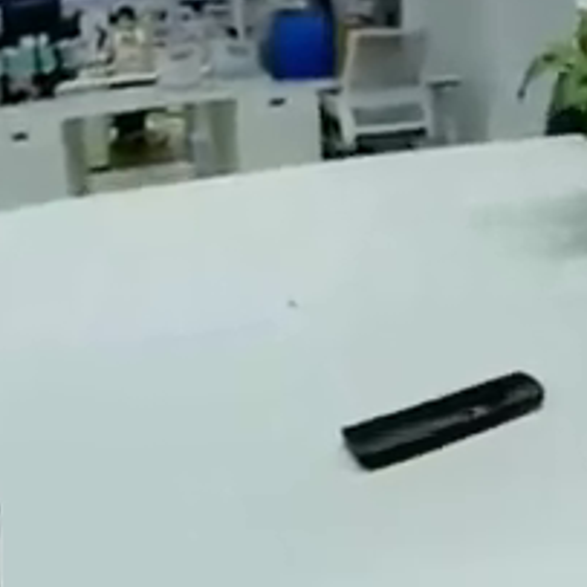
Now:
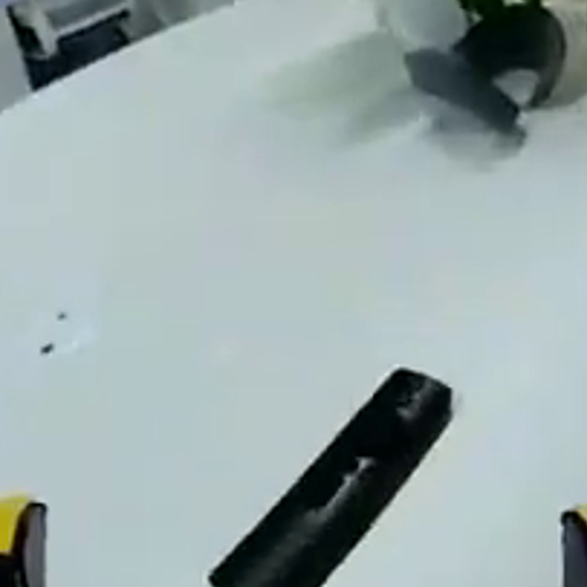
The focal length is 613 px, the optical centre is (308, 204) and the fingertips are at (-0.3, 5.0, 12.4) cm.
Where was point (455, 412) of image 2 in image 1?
[543, 407]
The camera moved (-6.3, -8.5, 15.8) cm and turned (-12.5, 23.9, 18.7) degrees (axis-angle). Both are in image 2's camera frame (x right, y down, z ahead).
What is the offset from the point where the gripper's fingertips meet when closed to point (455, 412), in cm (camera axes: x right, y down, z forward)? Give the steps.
In image 1: (543, 407)
Lens distortion: noticeable, but triangulation still works here
Corrected for the turn = (543, 407) rotated by (12.5, -23.9, -18.7) degrees = (302, 221)
Disparity in y = 221 - 412 = -191 px
Pixels from centre = 221 - 204 = 17 px
Depth = (focal length * move down - pixels from centre * move ahead) / disparity = (613 * (-8.5) - 17 * 15.8) / (-191) = (-5210.5 - 268.6) / (-191) = -5479.1 / (-191) = 28.7 cm
Right of the camera ~ 7.3 cm
Down from the camera ~ 10.3 cm
Offset = (right, down, depth) - fingertips = (7.3, 10.3, 28.7) - (-0.3, 5.0, 12.4) = (7.6, 5.3, 16.3) cm
If I closed now, would that point be between the fingertips? no
